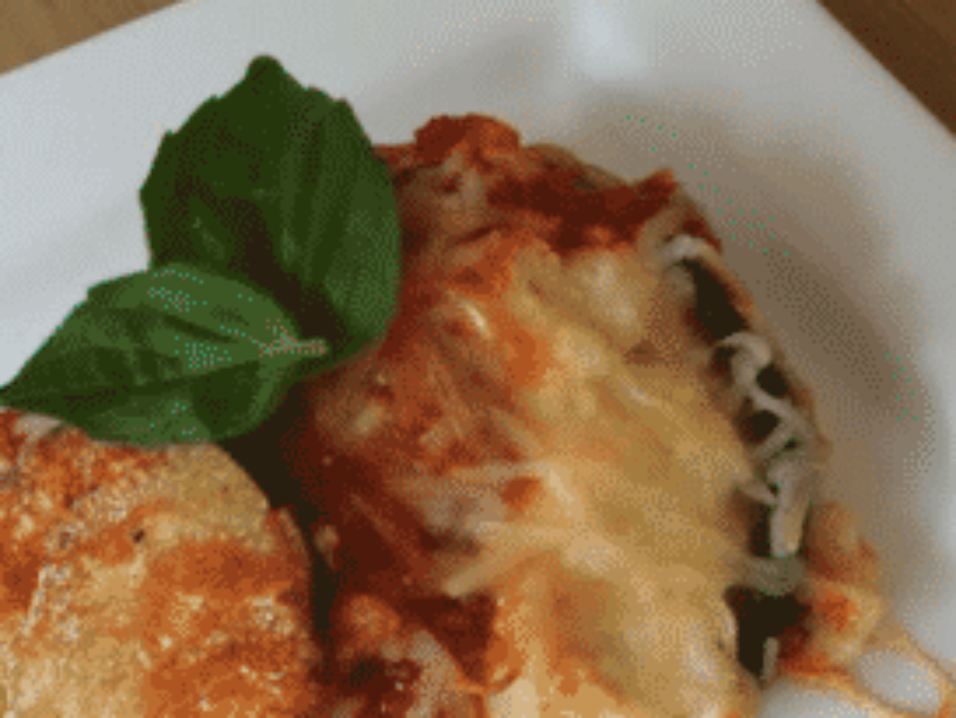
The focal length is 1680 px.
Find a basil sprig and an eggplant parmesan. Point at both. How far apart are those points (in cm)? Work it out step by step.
Basil sprig: pixel (229, 274), depth: about 28.2 cm
Eggplant parmesan: pixel (442, 544), depth: about 28.8 cm
Difference across the image: about 5.8 cm
Depth difference = 28.8 - 28.2 = 0.6 cm
Distance = sqrt(difference across the image^2 + depth difference^2) = sqrt(5.8^2 + 0.6^2) = 5.8 cm
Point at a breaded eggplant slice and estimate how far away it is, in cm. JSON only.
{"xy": [131, 625], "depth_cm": 27.8}
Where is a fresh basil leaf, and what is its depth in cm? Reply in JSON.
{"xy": [166, 359], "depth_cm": 27.8}
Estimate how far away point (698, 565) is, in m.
0.296
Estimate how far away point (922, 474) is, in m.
0.328
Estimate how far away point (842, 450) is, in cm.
33.6
